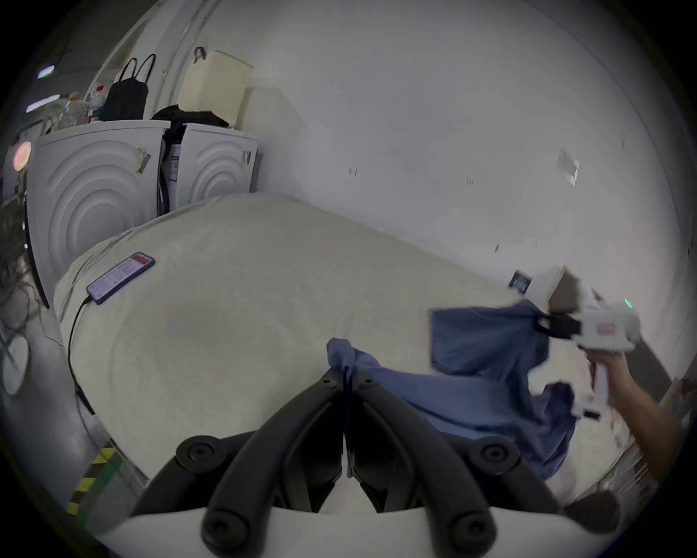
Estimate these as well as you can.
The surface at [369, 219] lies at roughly 46.5 inches from the camera.
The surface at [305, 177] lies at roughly 45.9 inches from the camera.
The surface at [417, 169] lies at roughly 39.8 inches from the camera.
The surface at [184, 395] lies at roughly 6.4 inches from the camera.
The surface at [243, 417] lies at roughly 7.0 inches from the camera.
